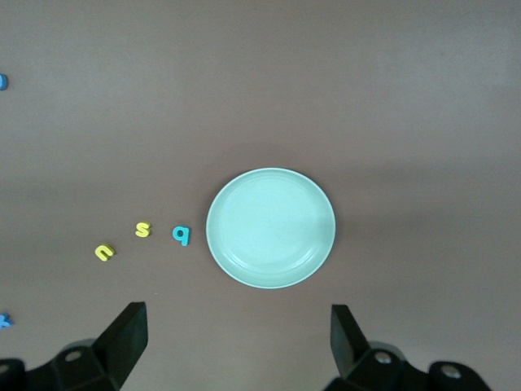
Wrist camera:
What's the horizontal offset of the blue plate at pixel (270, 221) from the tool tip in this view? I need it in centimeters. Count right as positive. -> 2.7
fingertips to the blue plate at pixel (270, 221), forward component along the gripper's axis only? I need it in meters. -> 0.341
